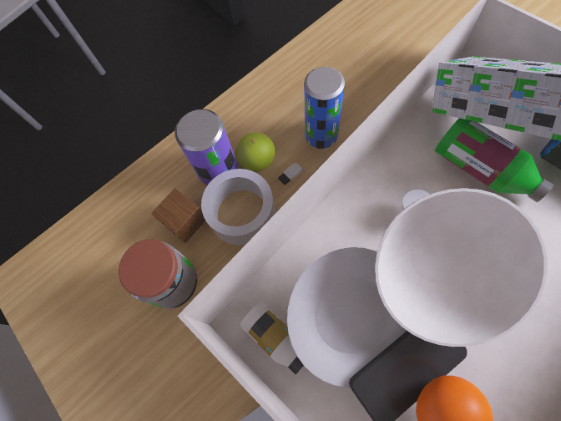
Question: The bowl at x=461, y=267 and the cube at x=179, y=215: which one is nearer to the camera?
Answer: the bowl

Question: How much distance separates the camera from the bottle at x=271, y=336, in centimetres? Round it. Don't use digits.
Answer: forty-nine centimetres

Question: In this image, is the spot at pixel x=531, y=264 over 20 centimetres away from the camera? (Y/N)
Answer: Y

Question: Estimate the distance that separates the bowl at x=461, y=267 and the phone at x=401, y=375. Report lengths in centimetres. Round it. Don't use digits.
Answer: fourteen centimetres

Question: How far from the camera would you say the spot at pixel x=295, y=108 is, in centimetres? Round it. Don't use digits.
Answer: sixty-six centimetres

